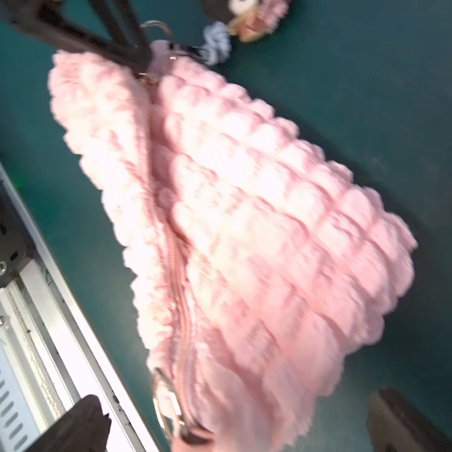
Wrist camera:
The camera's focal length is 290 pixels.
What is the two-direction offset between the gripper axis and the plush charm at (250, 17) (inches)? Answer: 0.7 inches to the right, then 5.6 inches up
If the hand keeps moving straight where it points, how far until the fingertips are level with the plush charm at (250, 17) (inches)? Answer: 10.0 inches
